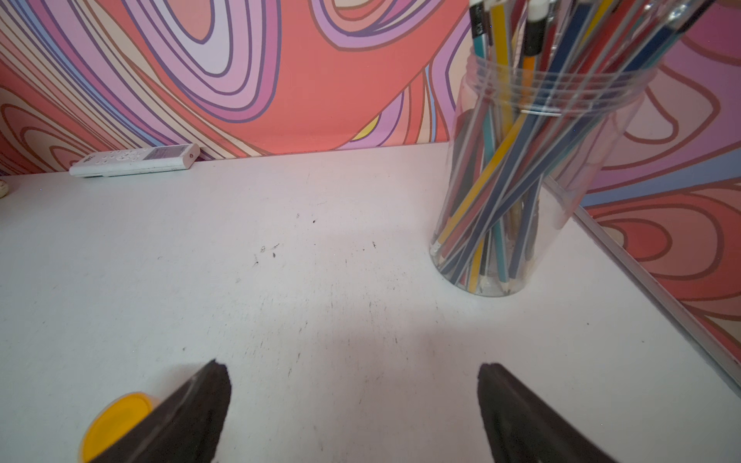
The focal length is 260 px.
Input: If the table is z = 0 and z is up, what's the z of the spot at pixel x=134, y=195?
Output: around 0.0 cm
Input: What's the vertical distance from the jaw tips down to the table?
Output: around 8.2 cm
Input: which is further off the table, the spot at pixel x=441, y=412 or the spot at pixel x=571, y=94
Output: the spot at pixel x=571, y=94
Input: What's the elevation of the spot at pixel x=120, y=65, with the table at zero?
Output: around 11.2 cm
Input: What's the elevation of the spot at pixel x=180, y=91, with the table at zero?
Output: around 7.8 cm
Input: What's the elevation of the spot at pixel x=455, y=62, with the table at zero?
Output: around 8.8 cm
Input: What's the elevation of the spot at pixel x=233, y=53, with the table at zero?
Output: around 11.5 cm
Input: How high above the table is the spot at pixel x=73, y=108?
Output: around 6.7 cm
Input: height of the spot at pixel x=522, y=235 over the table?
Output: around 5.9 cm
